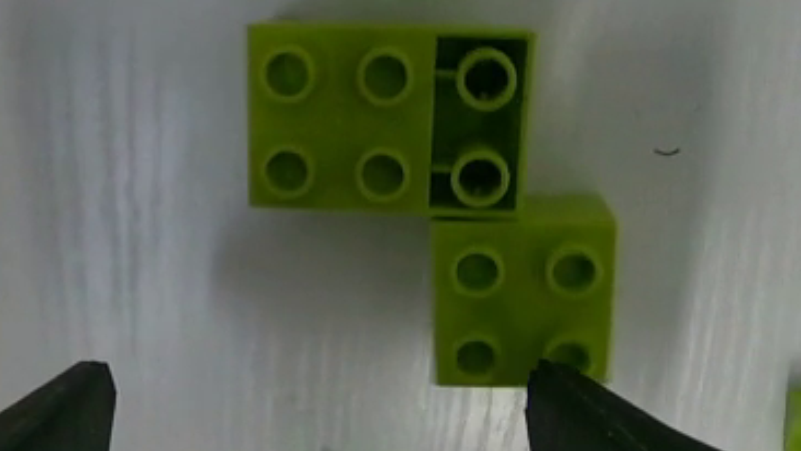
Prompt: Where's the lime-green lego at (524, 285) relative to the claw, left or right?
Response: right

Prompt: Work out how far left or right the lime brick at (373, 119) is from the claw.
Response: right 10 mm

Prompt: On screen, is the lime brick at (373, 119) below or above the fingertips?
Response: above

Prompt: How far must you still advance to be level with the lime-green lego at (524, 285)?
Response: 12 mm

